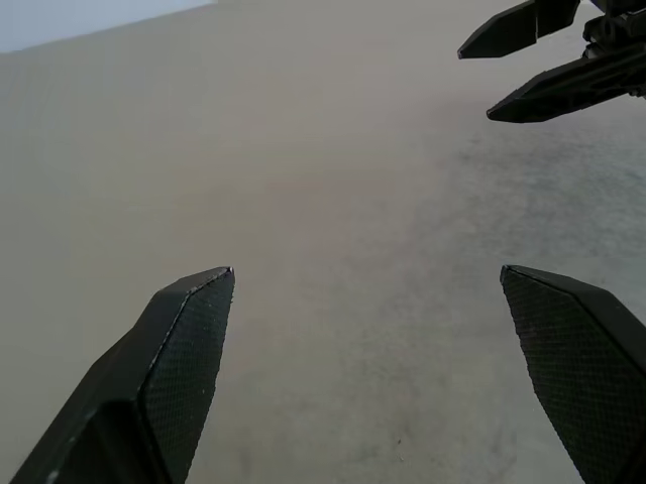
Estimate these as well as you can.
Could you figure out which of pixel column 624, row 151 and pixel column 531, row 278 is farther away?
Pixel column 624, row 151 lies farther out.
I want to know how far pixel column 576, row 154 is from pixel column 624, row 151. I need it in millimeters.
Around 32 millimetres.
Which is closest to the camera between pixel column 368, row 218 and pixel column 451, row 436?
Pixel column 451, row 436 sits closer.
